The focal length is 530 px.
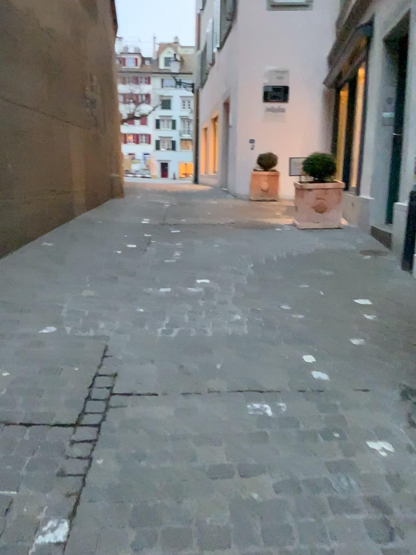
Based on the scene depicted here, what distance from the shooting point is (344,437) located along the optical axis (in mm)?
2109

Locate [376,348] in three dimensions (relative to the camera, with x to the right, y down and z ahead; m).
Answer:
(0.95, 0.40, 2.99)

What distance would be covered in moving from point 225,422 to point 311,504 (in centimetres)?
57

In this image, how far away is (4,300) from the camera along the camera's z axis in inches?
144

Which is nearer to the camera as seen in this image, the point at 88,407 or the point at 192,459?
the point at 192,459

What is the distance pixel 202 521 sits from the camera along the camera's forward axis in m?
1.69

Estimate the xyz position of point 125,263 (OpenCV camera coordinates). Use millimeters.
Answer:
(-743, -126, 4789)

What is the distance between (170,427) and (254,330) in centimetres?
116

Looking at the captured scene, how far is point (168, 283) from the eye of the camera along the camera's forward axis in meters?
4.19

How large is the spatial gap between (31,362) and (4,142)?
271 centimetres

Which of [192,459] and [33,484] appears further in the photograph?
[192,459]

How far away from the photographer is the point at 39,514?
1.72 metres

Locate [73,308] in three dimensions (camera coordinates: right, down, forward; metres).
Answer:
(-0.90, 0.21, 3.58)

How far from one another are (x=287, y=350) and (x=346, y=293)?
1.21 metres

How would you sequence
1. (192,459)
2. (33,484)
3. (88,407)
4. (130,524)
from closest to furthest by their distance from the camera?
(130,524)
(33,484)
(192,459)
(88,407)

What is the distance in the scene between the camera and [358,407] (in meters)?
2.34

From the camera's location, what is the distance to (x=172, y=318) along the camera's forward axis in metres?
3.44

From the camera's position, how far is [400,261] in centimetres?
443

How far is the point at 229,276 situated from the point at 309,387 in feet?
6.48

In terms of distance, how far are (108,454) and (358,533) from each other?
0.94 m

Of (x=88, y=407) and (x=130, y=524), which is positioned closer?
(x=130, y=524)

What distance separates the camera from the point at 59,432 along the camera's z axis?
84.7 inches

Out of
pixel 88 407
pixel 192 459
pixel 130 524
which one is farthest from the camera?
pixel 88 407
